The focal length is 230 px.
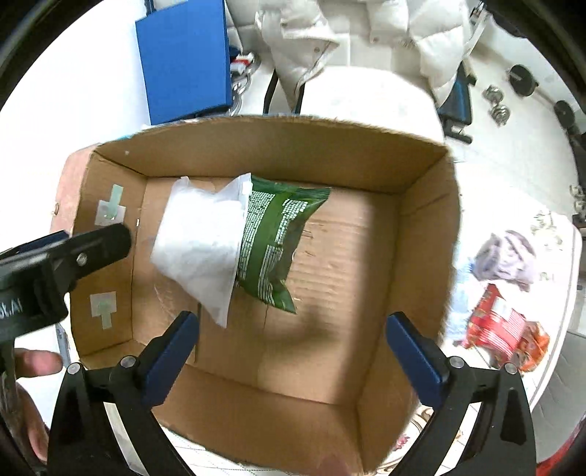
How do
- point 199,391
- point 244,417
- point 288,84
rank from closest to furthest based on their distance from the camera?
point 244,417, point 199,391, point 288,84

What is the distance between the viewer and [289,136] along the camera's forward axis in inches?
5.41

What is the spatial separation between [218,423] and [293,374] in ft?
0.329

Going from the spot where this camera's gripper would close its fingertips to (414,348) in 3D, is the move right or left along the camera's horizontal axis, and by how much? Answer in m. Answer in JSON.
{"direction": "right", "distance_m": 0.049}

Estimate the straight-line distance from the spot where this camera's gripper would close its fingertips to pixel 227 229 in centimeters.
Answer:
8.6

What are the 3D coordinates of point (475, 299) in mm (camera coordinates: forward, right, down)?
(196, 219, 60)

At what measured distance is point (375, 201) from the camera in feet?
0.688

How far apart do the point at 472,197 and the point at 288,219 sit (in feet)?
0.723

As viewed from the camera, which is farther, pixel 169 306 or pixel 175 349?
pixel 169 306

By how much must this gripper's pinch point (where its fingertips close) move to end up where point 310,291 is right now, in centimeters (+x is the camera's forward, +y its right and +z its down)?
(9.1, 1.7, 0.6)

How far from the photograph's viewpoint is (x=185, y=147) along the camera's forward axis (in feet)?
0.540

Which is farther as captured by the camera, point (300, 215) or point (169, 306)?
point (169, 306)

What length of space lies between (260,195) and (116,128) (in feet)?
2.167

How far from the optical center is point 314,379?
0.710 feet

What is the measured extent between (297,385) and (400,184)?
0.761ft

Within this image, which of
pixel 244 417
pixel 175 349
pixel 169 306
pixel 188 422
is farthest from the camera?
pixel 169 306

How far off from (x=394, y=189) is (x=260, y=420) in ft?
0.837

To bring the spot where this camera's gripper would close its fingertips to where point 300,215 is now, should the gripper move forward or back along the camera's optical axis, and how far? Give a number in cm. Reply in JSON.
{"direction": "forward", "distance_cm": 4.5}

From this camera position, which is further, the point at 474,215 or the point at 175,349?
the point at 474,215

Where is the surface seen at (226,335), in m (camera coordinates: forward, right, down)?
(0.233, -0.073, 0.098)

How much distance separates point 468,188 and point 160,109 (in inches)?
32.09

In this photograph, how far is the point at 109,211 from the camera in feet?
0.670

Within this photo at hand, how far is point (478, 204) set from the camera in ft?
0.645

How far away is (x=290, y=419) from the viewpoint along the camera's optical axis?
17.5 centimetres

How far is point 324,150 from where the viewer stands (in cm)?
15.1

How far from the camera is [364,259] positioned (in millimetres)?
212

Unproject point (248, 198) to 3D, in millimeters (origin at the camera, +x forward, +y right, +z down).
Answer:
(188, -37, -43)
